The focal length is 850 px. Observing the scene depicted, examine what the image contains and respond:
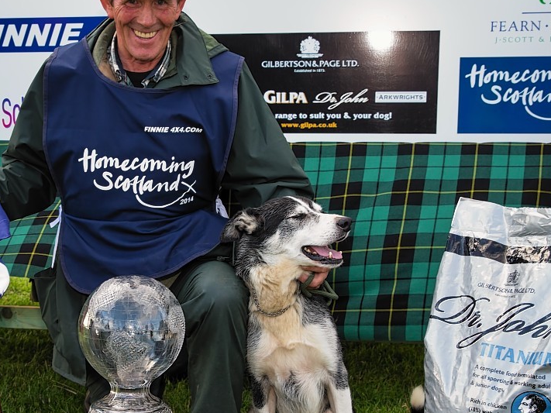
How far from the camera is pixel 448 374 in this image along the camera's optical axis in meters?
2.10

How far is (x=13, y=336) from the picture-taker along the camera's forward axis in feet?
15.3

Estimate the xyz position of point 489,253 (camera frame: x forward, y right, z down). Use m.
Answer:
(2.12, 0.51, 0.12)

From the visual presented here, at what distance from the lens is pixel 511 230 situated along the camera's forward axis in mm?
2140

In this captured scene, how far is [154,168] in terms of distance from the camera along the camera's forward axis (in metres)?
2.87

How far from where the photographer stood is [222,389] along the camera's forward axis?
2613mm

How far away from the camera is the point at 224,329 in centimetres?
260

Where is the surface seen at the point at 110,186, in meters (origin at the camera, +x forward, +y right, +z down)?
(2.87, -0.57, -0.07)

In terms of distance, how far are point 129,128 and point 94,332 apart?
30.2 inches

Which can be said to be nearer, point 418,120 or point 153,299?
point 153,299

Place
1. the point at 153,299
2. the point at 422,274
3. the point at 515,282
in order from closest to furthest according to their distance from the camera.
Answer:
the point at 515,282 → the point at 153,299 → the point at 422,274

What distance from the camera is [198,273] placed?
8.96 ft

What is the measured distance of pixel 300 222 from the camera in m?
2.64

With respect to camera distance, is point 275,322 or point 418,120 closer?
point 275,322

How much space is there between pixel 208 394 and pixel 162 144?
2.82 feet

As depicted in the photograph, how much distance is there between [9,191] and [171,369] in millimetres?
853

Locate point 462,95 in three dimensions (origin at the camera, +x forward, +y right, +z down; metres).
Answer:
(3.76, 0.79, -0.47)

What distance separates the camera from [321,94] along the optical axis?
379cm

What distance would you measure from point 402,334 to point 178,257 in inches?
46.7

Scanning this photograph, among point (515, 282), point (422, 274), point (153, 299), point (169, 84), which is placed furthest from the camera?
point (422, 274)

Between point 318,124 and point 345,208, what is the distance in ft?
1.36

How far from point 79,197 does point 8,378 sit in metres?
1.40

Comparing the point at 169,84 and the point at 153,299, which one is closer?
the point at 153,299
